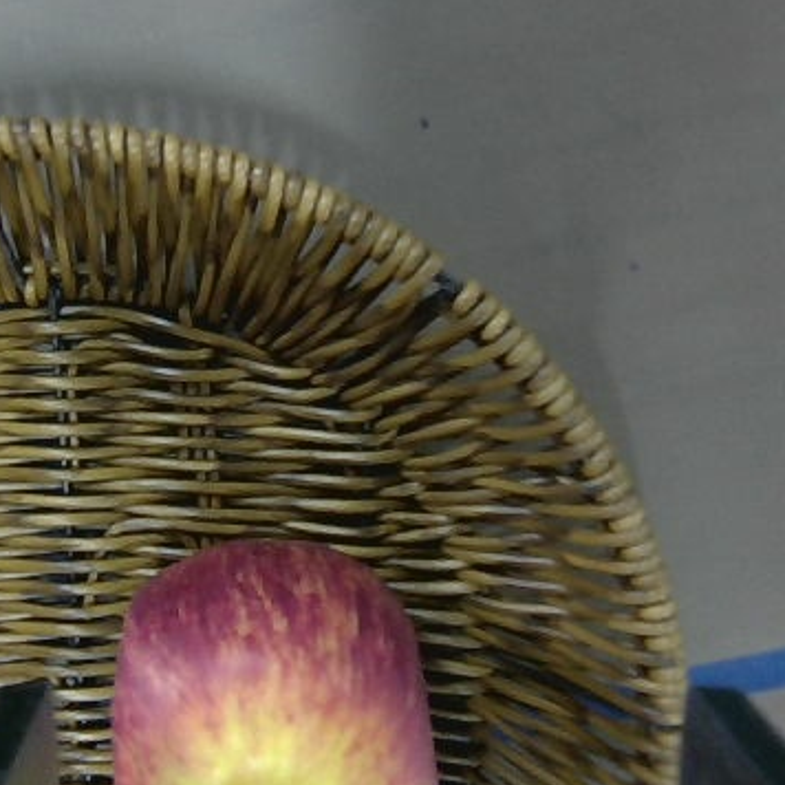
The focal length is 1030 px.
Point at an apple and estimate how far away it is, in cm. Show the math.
Location: (272, 726)
Edge pixels: (113, 724), (428, 724)
Size in pixels = 428 - 113 = 315 px
True size: about 6.1 cm
Depth = focal length * true size / size in pixels = 1030 * 6.1 / 315 = 19.9 cm
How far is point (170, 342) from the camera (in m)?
0.231
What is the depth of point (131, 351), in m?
0.231
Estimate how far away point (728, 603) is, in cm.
24.8
